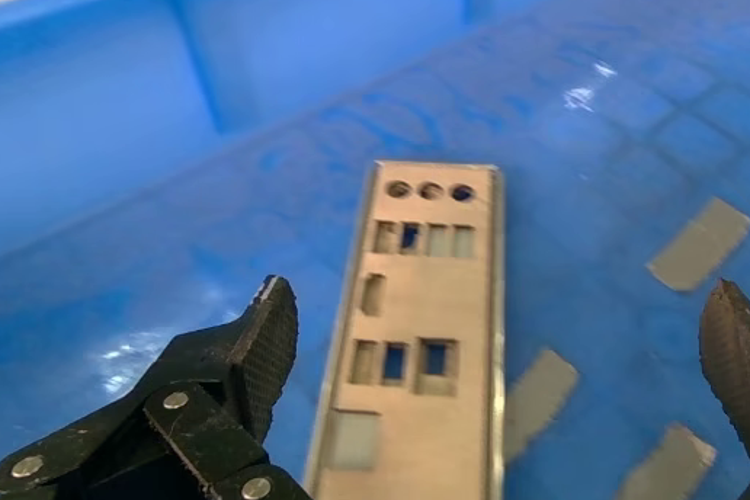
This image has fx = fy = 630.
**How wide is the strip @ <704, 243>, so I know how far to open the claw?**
0.7in

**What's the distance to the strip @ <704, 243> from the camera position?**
8.4in

